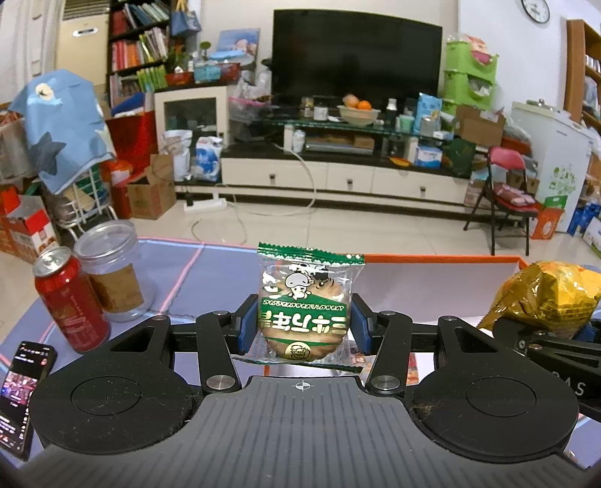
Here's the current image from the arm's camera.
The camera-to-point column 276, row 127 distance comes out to 1.59 m.
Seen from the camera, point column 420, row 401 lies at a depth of 0.05 m.
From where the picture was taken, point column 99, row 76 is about 1.39 m away.
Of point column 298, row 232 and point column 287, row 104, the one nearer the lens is point column 298, row 232.
